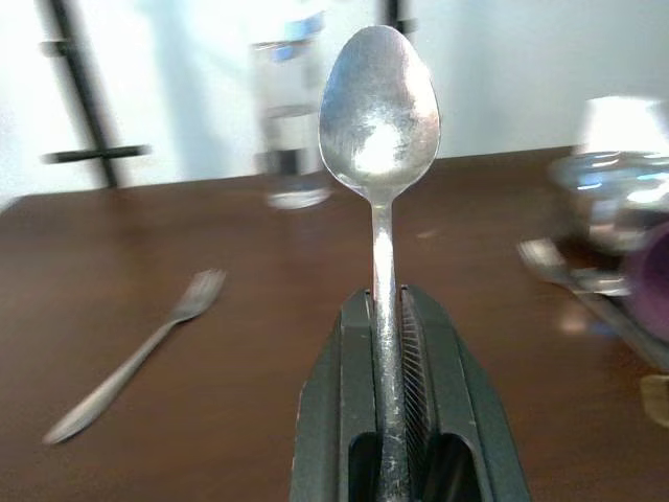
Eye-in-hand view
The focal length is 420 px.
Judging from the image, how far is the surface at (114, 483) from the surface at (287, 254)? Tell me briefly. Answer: Around 27.4 cm.
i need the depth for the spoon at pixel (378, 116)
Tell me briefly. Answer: About 12.8 cm from the camera.
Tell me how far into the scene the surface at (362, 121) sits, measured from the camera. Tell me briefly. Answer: Close to 13.0 cm.
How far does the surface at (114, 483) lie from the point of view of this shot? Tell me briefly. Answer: 23.7 cm.
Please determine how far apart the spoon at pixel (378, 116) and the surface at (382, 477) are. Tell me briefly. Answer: Close to 9.7 cm.
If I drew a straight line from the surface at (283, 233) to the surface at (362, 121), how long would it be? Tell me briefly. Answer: Best guess: 39.5 cm.
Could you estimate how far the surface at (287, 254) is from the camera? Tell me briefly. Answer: It's about 46.9 cm away.
